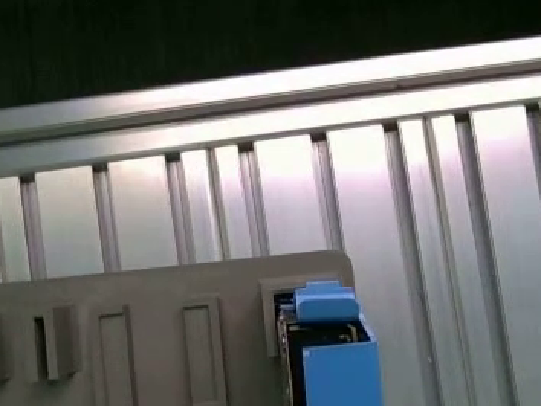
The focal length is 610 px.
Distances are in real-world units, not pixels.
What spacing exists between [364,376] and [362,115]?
0.647 feet

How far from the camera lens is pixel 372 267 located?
12.65 inches

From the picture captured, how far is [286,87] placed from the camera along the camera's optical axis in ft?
1.09

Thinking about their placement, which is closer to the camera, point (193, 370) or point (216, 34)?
point (193, 370)

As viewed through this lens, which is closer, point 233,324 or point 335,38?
point 233,324

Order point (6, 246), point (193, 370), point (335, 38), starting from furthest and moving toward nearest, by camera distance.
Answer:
1. point (335, 38)
2. point (6, 246)
3. point (193, 370)

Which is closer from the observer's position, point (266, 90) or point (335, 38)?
point (266, 90)

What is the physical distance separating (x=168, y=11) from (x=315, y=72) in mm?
913

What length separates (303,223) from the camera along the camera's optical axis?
325 mm

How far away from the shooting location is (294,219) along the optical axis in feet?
1.07

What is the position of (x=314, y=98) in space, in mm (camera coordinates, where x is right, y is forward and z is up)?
(24, 336, 57)

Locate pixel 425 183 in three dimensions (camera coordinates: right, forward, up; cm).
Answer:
(8.4, 32.7, 1.0)

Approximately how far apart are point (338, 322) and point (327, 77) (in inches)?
7.84

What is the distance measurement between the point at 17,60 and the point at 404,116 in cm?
101.9

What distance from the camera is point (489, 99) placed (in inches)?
13.03

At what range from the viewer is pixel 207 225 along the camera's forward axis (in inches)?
12.81

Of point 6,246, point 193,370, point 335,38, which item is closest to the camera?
point 193,370

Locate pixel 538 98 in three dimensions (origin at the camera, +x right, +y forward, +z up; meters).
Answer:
(0.148, 0.331, 0.058)

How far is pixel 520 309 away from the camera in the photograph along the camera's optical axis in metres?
0.32

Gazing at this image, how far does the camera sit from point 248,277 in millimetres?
314

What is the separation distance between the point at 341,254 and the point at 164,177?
0.339ft

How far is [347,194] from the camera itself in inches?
12.86
